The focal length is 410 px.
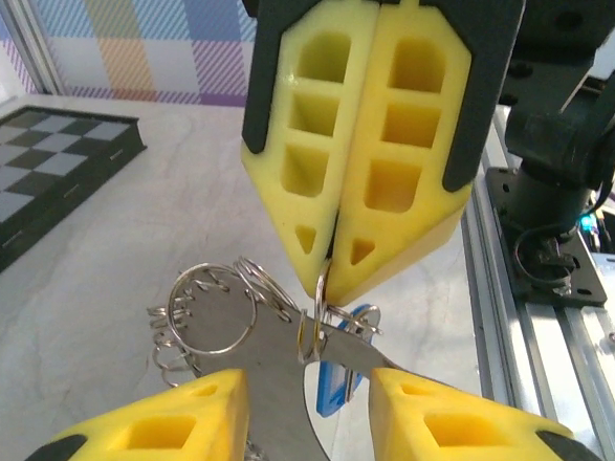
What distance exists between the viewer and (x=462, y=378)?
284mm

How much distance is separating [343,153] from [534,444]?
6.0 cm

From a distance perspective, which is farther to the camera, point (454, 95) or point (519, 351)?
point (519, 351)

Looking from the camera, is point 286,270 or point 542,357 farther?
point 286,270

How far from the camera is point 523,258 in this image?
35.8 cm

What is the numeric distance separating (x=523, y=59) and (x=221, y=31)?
2.107 ft

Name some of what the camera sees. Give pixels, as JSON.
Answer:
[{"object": "keyring", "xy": [321, 308]}]

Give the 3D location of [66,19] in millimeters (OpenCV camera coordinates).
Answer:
(-410, -359, 695)

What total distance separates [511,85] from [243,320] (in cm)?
10.4

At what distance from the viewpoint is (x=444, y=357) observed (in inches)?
11.69

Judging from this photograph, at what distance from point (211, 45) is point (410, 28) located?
2.226ft

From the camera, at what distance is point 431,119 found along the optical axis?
8.2 centimetres

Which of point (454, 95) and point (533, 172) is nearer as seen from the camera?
point (454, 95)

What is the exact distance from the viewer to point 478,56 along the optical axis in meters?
0.076

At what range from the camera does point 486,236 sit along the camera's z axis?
396 millimetres

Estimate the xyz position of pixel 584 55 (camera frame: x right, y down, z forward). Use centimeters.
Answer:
(7.4, -4.7, 10.9)

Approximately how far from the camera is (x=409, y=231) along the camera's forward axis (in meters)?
0.083

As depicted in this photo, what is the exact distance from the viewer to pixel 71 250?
0.392 m
